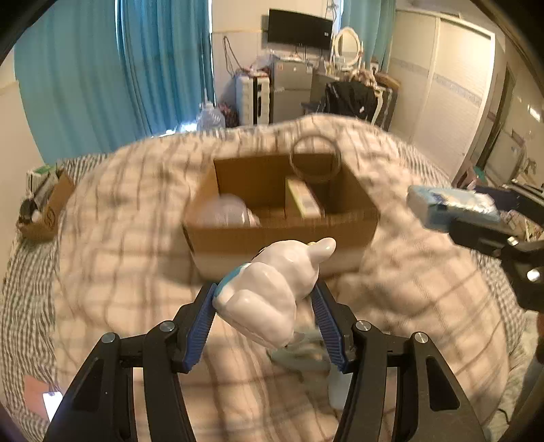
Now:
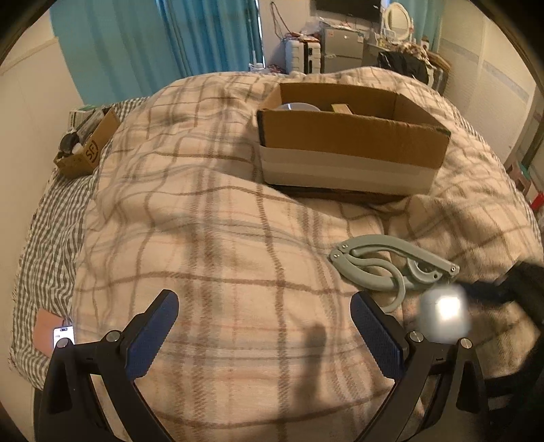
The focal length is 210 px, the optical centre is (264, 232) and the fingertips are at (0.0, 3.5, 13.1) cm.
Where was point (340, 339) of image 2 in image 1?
[272, 412]
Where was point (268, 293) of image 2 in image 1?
[205, 393]
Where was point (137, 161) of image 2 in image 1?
[90, 256]
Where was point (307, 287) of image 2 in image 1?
[239, 382]
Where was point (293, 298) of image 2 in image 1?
[228, 392]
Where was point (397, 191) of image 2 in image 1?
[326, 271]
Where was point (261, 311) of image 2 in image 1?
[201, 405]
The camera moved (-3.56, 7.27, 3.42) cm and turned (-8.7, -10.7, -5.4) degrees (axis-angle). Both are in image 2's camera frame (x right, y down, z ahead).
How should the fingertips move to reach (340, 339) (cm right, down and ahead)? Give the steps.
In image 1: (272, 412)
Lens distortion: too large to triangulate
Depth ≈ 13.9 cm
Right of the camera ≈ 5.9 cm
Down from the camera ≈ 8.2 cm
From the fingertips = (right, down, depth) - fingertips = (5.9, 8.2, 13.9) - (0.0, 3.5, 13.1) = (5.9, 4.7, 0.8) cm
Between the fingers? no
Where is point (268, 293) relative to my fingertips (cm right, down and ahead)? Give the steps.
In image 1: (205, 393)
Lens distortion: too large to triangulate
Depth ≈ 13.1 cm
Right of the camera = (x - centre x) · depth / focal length = (268 - 264) · 13.1 / 210 = 0.2 cm
Down from the camera = (y - centre y) · depth / focal length = (293 - 232) · 13.1 / 210 = 3.8 cm
From the fingertips = (right, down, depth) - fingertips = (0.2, 3.8, 13.1) - (0.0, 3.5, 13.1) = (0.2, 0.3, 0.0) cm
Between the fingers? yes
